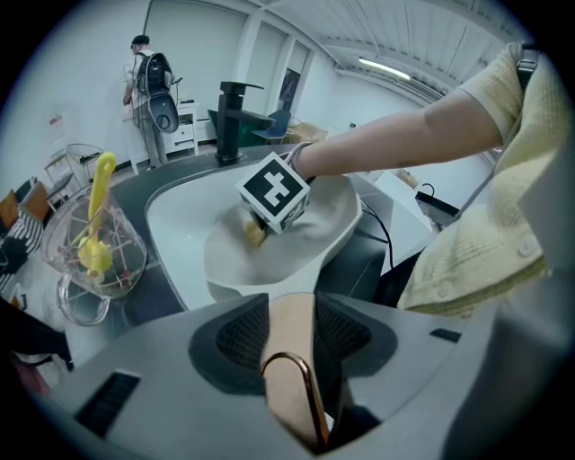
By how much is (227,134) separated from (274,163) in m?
0.217

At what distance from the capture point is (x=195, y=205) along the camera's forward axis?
0.765 feet

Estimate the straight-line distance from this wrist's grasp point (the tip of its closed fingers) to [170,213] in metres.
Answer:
0.249

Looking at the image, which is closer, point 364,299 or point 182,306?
point 182,306

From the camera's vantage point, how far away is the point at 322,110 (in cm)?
320.4

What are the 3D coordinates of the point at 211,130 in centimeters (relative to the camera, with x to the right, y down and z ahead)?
(-149.8, -186.6, 204.9)

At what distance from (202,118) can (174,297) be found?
3080 millimetres

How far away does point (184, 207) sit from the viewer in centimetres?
21.7

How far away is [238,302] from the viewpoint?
7.1 centimetres

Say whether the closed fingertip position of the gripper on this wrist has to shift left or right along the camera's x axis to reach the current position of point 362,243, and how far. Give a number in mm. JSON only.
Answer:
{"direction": "right", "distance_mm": 128}

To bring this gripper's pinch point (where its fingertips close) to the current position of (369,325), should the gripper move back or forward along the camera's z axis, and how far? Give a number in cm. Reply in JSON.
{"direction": "back", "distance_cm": 6.4}

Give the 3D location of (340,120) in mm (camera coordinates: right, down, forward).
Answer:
(1464, -3072, 3141)

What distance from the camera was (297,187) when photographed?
0.160 meters

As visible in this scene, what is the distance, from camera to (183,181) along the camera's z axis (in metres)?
0.230

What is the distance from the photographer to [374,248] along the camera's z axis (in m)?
0.235

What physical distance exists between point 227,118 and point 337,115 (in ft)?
14.461

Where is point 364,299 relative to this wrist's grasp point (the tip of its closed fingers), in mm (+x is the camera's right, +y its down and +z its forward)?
(96, 47, 52)

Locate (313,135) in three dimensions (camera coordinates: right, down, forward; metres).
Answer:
(0.451, -1.797, 2.300)

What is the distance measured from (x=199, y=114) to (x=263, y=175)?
2983 mm

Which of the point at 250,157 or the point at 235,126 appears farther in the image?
the point at 250,157

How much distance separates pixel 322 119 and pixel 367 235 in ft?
14.905

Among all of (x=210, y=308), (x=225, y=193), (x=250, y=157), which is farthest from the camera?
(x=250, y=157)

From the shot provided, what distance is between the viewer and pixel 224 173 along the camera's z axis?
28.7cm

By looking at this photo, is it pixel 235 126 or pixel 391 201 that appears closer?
pixel 235 126

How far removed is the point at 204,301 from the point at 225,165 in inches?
11.37

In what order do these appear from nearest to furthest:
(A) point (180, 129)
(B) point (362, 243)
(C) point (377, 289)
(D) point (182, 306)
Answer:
(D) point (182, 306), (C) point (377, 289), (B) point (362, 243), (A) point (180, 129)

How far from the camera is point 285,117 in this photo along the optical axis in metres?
1.772
